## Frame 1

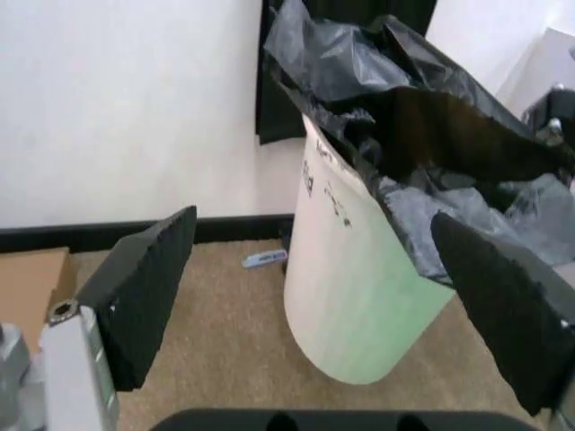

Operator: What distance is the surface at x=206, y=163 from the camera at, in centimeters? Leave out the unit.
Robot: 57.9
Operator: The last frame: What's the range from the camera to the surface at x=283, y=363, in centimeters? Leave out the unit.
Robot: 52.3
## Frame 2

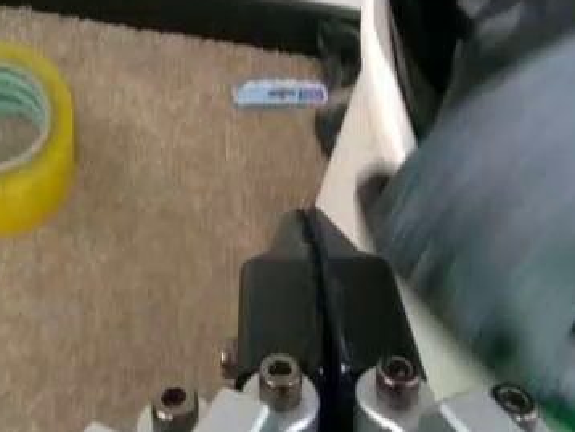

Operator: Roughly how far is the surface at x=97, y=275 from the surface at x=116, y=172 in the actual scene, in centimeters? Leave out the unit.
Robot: 7.9
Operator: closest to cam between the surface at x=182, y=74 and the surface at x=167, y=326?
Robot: surface at x=167, y=326
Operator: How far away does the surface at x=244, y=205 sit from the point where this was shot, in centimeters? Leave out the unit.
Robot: 49.3
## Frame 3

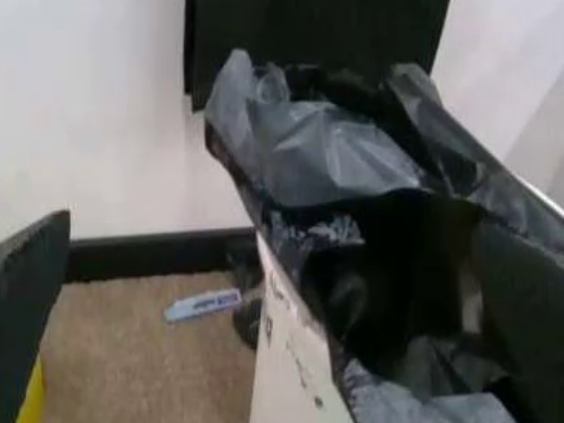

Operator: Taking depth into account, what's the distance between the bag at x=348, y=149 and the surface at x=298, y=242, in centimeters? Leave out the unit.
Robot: 5.4
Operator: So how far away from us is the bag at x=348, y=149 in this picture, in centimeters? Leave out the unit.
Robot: 31.9
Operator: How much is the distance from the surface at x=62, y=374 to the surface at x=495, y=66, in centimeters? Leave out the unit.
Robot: 64.7
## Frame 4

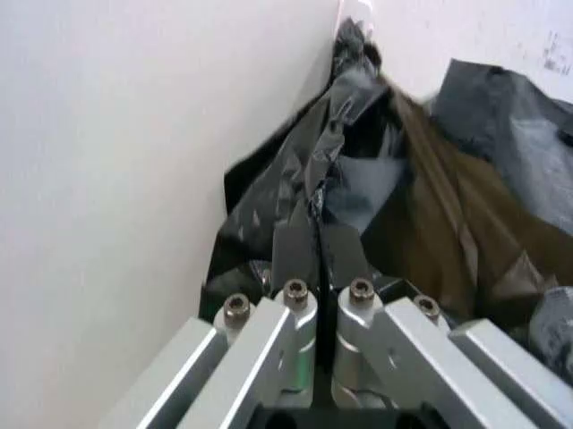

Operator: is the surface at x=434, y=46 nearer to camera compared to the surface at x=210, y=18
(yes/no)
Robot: no
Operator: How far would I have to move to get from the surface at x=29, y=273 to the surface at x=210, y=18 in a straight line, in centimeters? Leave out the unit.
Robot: 28.0
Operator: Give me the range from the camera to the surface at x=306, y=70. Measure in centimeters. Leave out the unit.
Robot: 38.2
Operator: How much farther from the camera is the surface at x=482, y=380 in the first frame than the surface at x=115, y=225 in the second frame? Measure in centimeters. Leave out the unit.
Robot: 13.1
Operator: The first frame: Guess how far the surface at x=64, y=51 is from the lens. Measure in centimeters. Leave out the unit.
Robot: 43.2
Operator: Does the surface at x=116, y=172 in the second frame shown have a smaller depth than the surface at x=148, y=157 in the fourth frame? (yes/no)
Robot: no
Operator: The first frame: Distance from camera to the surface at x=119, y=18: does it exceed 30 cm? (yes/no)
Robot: yes
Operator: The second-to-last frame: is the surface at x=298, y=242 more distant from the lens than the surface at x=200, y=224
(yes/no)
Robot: no
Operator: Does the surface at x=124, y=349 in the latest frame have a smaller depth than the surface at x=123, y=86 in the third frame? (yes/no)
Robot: yes
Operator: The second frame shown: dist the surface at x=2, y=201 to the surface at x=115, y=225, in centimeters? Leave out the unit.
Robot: 9.0
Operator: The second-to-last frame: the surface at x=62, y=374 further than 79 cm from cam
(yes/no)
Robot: no
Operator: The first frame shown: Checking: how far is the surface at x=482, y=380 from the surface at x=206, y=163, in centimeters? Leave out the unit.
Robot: 63.4
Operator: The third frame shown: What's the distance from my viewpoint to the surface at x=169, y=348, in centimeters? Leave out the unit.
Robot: 60.4
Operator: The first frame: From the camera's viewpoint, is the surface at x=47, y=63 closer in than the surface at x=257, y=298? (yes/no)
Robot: yes
